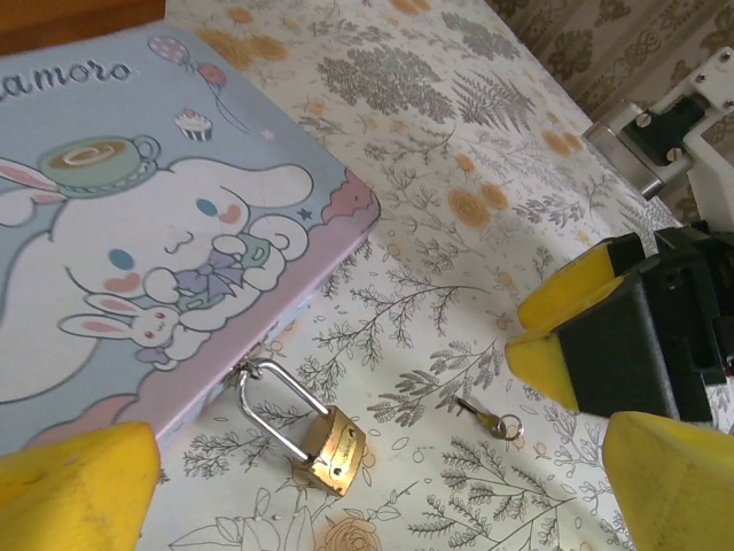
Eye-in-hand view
### Which way should the thin silvery key at pixel 487,419 slide to reach the nearer side edge of the photo, left or right?
Right

### Would a small rightward step of the gripper, as seen by the wrist camera, shrink its side-to-side gap to the thin silvery key at pixel 487,419?
Yes

### Which way does the pale blue cartoon tin at pixel 150,219 travel if it's shoved outward, away from the photo's middle, right or left?
Left

